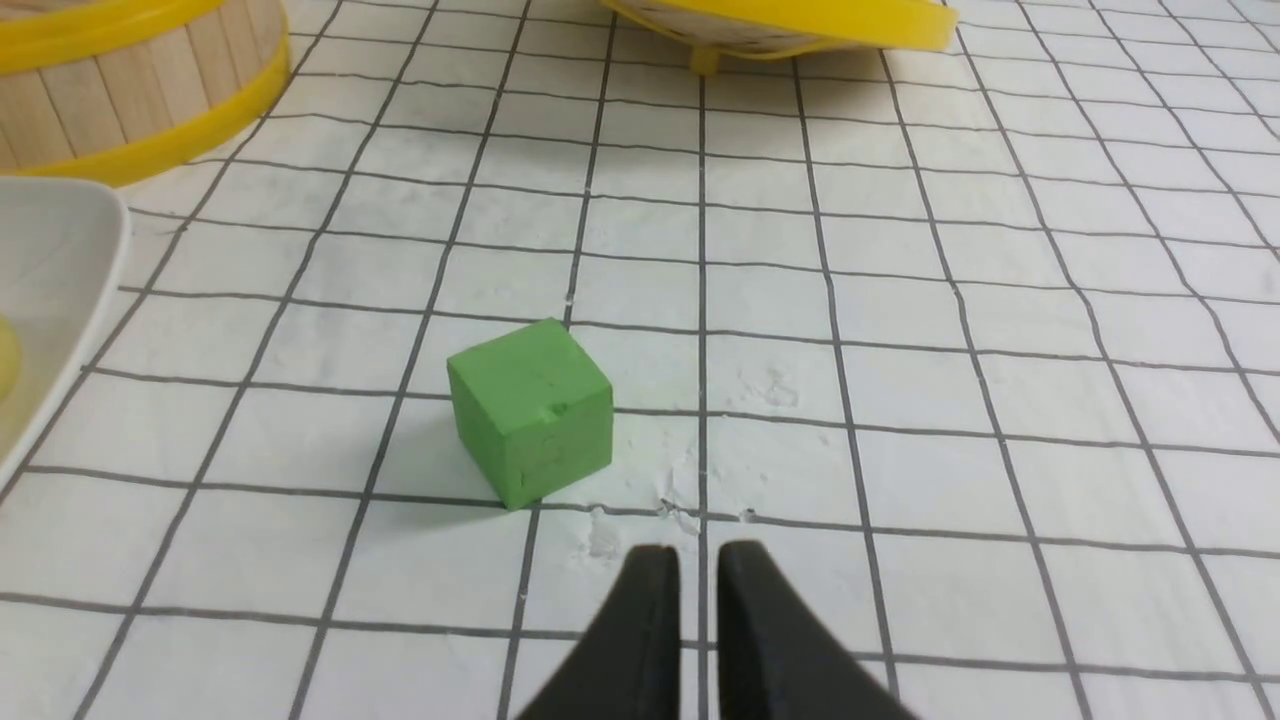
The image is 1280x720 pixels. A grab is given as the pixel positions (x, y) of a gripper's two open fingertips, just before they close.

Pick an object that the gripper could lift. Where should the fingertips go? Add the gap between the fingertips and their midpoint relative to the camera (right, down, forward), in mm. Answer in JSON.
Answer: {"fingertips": [[443, 477], [616, 400]], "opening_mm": 58, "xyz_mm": [-37, 18, 268]}

